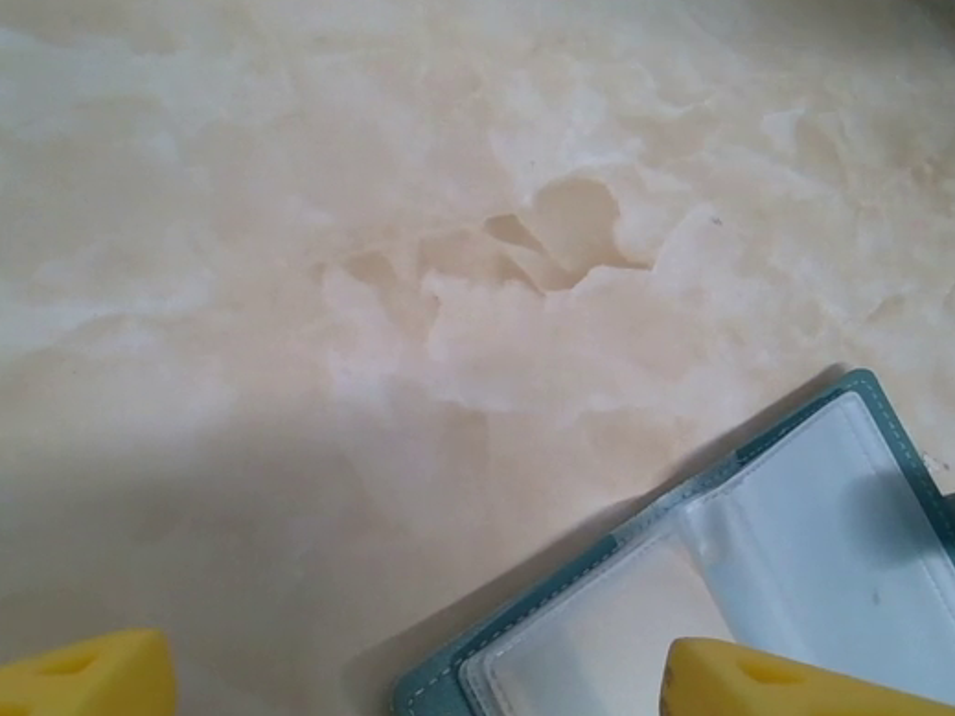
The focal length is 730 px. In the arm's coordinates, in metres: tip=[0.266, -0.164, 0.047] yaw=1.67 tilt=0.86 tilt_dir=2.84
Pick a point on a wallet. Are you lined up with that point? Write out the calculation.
Wallet: pixel (819, 551)
Spot straight below the gripper: (332, 662)
Offset right in the image: about 0.122 m
Offset up in the image: about 0.026 m
Image right, in the arm's axes = (cos(yaw), sin(yaw)) = (cos(1.67), sin(1.67)) = (-0.099, 0.995)
Image up, in the arm's axes = (-sin(yaw), cos(yaw)) = (-0.995, -0.099)
Move = offset right * image right + offset up * image up = 0.122 * (-0.099, 0.995) + 0.026 * (-0.995, -0.099) = (-0.038, 0.119) m
Goal = tip + move = (0.266, -0.164) + (-0.038, 0.119) = (0.228, -0.045) m
Length of the move = sqrt((-0.038)^2 + 0.119^2) = 0.125 m
Lined up (within 0.02 m)? 0.125 >= 0.02, so no
